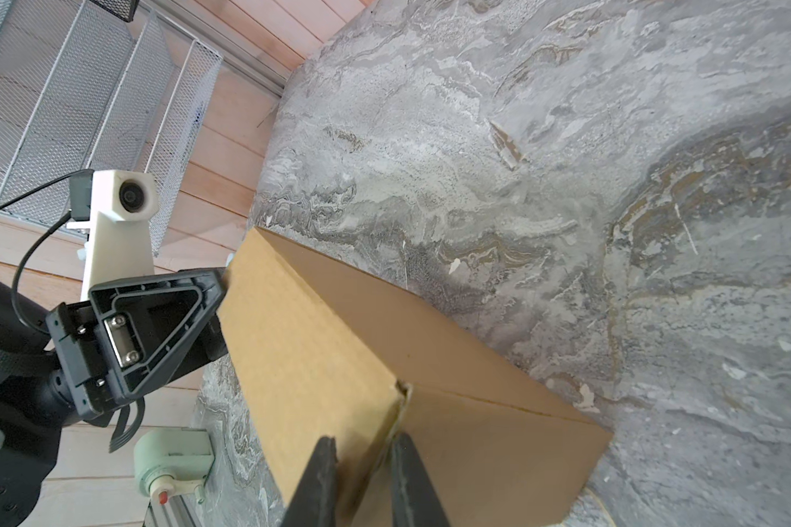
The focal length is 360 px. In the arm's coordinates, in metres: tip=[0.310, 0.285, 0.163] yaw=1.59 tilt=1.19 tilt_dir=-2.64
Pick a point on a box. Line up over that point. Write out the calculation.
Box: pixel (357, 366)
Where the gripper would land: (369, 457)
Offset right in the image: about -0.004 m
Offset up in the image: about 0.022 m
Image right, in the arm's axes = (cos(yaw), sin(yaw)) = (cos(1.59), sin(1.59)) = (-0.019, 1.000)
Image up, in the arm's axes = (-sin(yaw), cos(yaw)) = (-1.000, -0.019)
Move = offset right * image right + offset up * image up = -0.004 * (-0.019, 1.000) + 0.022 * (-1.000, -0.019) = (-0.022, -0.004) m
New position = tip + move = (0.310, 0.285) + (-0.022, -0.004) = (0.288, 0.281) m
Distance to move = sqrt((-0.022)^2 + (-0.004)^2) = 0.022 m
Lined up already (within 0.02 m)? 0.022 >= 0.02, so no
